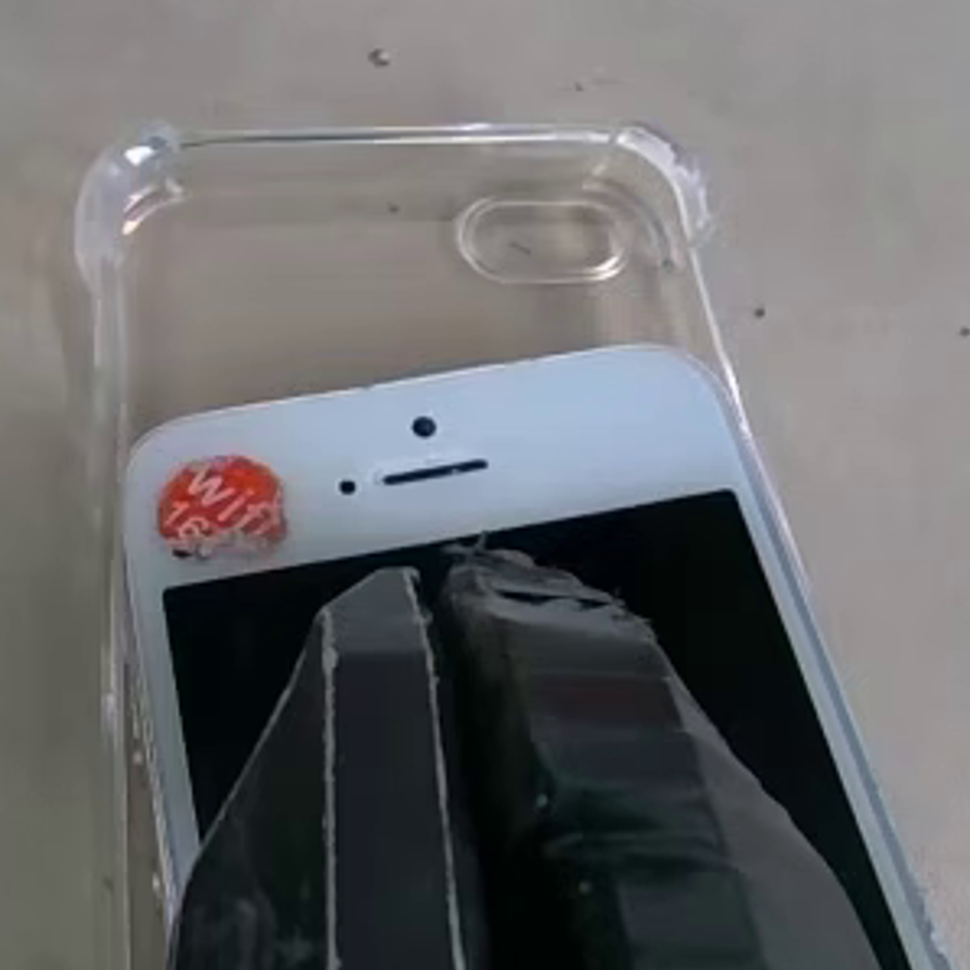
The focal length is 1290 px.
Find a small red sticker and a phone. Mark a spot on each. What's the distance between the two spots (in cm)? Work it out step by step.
Small red sticker: at (226, 506), depth ≈ 11.1 cm
Phone: at (600, 460), depth ≈ 11.4 cm
Gap in the image plane ≈ 3.3 cm
Depth gap = 11.4 - 11.1 = 0.3 cm
Straight-line distance = √(gap in the image plane² + depth gap²) = √(3.3² + 0.3²) = 3.3 cm
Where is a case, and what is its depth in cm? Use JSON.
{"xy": [262, 265], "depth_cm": 12.5}
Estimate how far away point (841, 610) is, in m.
0.116
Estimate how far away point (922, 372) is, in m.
0.126
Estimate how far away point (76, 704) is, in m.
0.109
